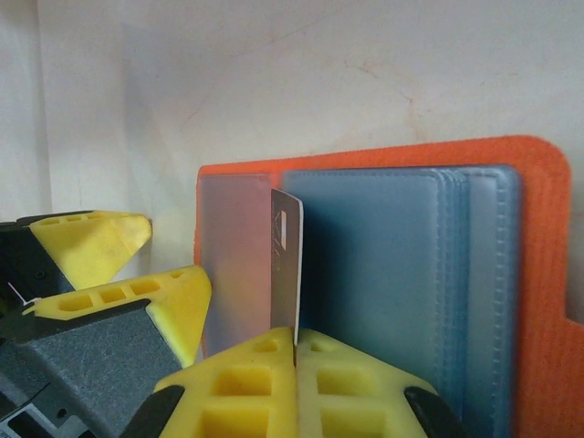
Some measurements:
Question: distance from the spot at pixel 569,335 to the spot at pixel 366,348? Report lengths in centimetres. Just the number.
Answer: 4.0

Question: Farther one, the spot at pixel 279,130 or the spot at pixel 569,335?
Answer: spot at pixel 279,130

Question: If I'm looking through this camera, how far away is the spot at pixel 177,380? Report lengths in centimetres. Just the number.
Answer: 6.6

